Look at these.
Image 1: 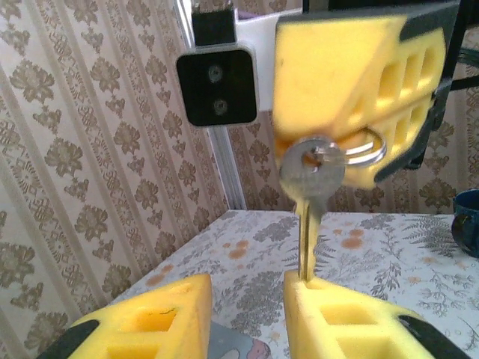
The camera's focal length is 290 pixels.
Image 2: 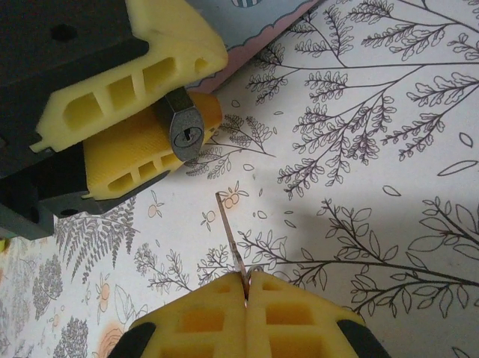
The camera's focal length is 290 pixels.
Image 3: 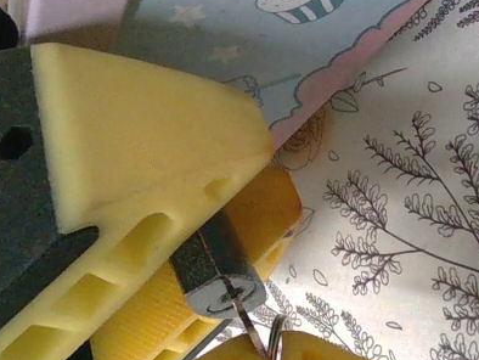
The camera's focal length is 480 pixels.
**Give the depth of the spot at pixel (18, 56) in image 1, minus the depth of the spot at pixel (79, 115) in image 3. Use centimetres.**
41cm

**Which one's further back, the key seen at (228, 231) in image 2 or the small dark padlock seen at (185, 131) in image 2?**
the key

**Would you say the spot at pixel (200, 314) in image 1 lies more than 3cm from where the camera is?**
yes

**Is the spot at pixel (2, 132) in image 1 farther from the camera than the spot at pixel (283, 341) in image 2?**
yes

